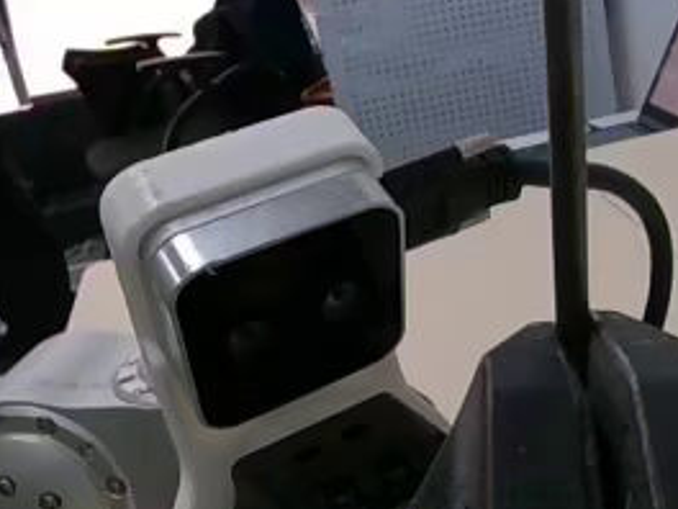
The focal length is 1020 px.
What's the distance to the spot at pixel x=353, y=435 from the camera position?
7.7 inches.
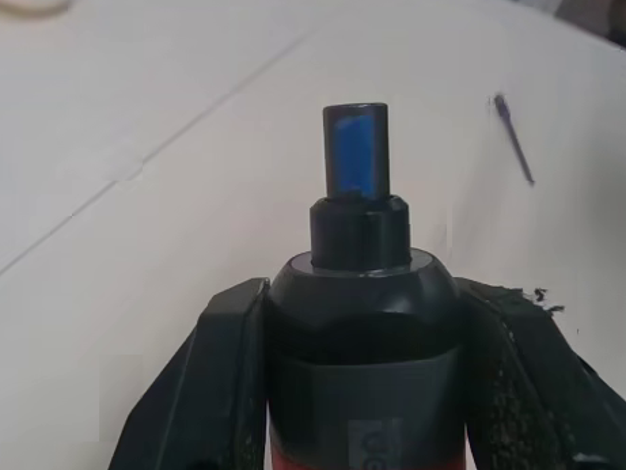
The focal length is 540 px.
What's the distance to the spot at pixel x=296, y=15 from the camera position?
17.1 inches.
